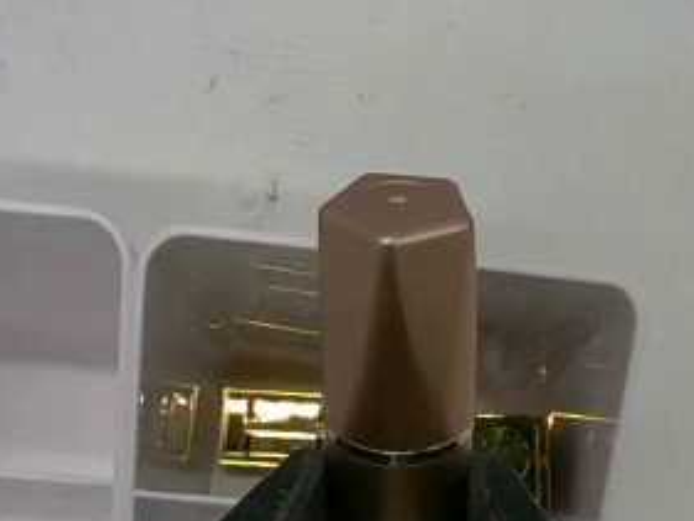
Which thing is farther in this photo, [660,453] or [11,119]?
[11,119]

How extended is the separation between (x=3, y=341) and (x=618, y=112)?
21.3cm

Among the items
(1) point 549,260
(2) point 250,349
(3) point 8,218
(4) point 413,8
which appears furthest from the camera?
(4) point 413,8

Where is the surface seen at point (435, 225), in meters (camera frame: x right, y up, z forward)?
(0.011, 0.004, 0.117)

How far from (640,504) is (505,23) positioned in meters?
0.170

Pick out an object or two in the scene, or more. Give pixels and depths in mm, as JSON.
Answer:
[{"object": "white organizer", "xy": [127, 297], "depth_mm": 179}, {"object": "bronze lipstick tube", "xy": [393, 322], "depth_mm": 118}]

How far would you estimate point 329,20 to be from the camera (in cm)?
34.1

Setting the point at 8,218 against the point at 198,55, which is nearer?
the point at 8,218

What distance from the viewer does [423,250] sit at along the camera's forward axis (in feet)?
0.380

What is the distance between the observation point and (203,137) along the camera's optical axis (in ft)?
1.078

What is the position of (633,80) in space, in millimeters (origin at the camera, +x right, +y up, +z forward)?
(100, 62, 335)

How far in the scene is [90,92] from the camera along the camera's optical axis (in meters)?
0.333

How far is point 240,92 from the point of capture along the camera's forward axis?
333 mm

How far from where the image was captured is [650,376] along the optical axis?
0.306 meters

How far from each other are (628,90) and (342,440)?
0.798 feet

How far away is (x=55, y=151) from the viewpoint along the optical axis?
0.327 m

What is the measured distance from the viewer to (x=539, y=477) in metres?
0.201
